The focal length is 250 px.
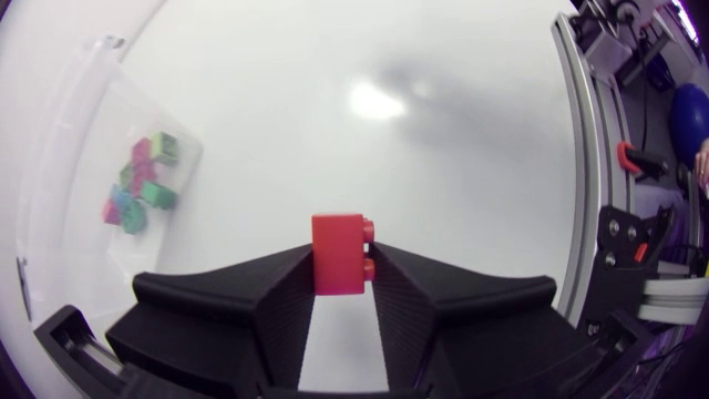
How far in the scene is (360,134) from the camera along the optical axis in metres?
0.226

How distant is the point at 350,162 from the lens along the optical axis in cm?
22.1

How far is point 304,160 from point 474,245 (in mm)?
169

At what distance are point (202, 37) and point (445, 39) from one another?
1.212ft

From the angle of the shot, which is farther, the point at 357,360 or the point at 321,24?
the point at 321,24

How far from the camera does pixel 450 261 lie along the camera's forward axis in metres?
0.187

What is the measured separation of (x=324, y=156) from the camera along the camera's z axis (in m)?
0.227

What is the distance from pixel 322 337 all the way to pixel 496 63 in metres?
0.330

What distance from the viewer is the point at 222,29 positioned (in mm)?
312

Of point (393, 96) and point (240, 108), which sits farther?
point (240, 108)

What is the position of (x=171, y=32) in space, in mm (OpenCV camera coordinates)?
(-352, -302, 354)

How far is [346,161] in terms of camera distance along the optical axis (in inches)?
8.75

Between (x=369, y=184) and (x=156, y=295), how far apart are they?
0.188 meters

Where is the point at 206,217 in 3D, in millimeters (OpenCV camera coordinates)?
(-143, 39, 232)

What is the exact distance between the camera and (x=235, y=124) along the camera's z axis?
25.4 centimetres

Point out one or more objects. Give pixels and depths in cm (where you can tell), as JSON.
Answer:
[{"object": "red brick", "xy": [338, 255], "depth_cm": 9.7}, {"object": "container", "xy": [68, 166]}]

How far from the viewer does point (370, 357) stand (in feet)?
0.578
